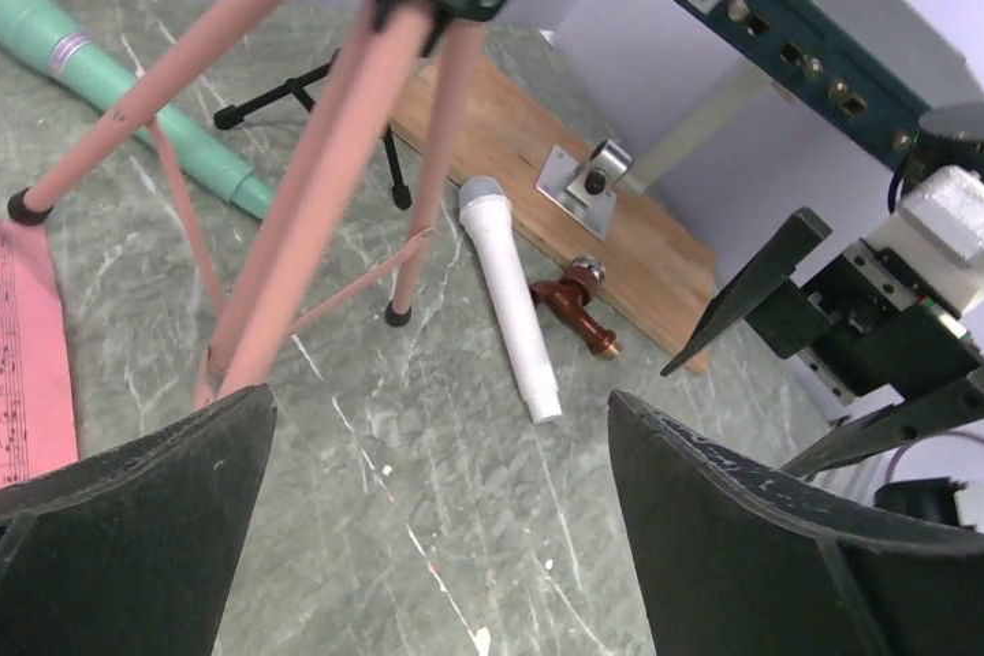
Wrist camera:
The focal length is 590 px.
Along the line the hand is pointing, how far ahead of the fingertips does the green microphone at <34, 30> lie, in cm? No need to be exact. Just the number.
31
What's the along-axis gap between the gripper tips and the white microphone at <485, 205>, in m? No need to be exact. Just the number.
0.34
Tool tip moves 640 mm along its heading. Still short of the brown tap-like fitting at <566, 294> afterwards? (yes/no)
no
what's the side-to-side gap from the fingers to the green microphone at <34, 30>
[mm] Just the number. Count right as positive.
-277
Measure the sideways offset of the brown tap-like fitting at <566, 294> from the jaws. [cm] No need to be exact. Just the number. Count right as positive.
10
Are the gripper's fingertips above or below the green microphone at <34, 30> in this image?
below
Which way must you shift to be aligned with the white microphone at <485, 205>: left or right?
right
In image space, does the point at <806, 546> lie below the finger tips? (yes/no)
yes
